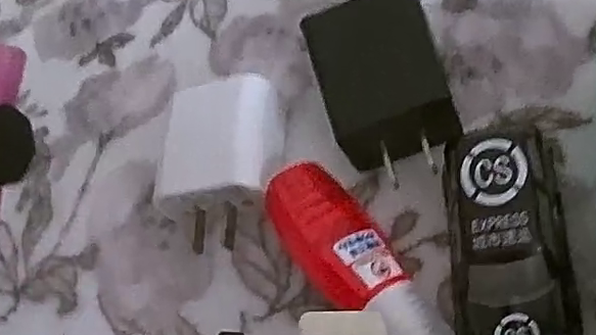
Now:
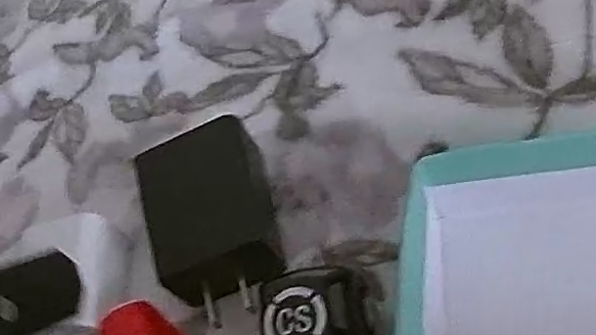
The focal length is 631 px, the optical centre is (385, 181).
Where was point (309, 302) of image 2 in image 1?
[508, 154]
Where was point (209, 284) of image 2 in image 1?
[386, 145]
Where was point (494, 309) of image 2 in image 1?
out of view
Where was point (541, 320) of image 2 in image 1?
out of view
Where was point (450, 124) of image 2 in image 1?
out of view
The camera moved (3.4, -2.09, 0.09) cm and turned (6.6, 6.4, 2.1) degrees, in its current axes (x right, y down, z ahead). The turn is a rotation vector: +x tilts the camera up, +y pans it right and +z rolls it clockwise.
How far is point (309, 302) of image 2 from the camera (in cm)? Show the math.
Match in image 1: (508, 154)
Lens distortion: small
Without the rotation = (508, 154) rotated by (-6.6, -6.4, -2.1) degrees = (436, 224)
Disparity in x = 436 - 309 = 127 px
Pixels from centre = 436 - 385 = 51 px
Depth = (focal length * move right - pixels from centre * move ahead) / disparity = (631 * 3.4 - 51 * 0.09) / 127 = (2145.4 - 4.59) / 127 = 2140.81 / 127 = 16.9 cm
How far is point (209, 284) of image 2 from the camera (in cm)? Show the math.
Match in image 1: (386, 145)
Lens distortion: too large to triangulate
Depth by eye ~ 19.1 cm
